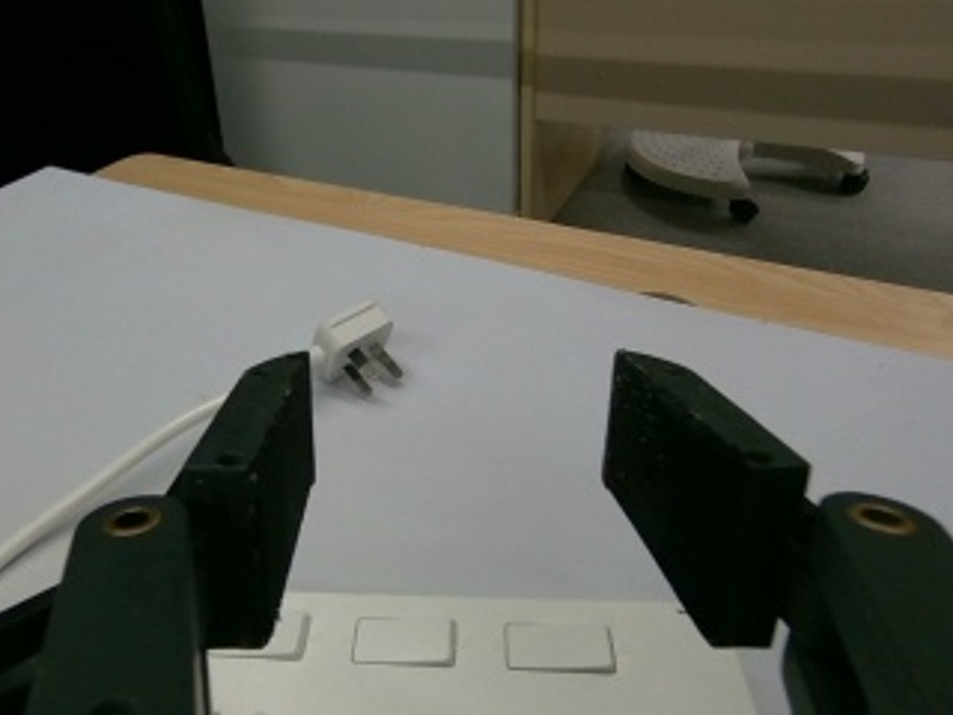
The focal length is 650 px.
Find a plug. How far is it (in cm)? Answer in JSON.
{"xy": [349, 338], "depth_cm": 29.4}
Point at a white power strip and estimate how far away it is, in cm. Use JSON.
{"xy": [367, 653], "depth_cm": 18.4}
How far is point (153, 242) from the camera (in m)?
0.46
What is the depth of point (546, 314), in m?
0.35
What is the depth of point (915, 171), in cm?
172.7
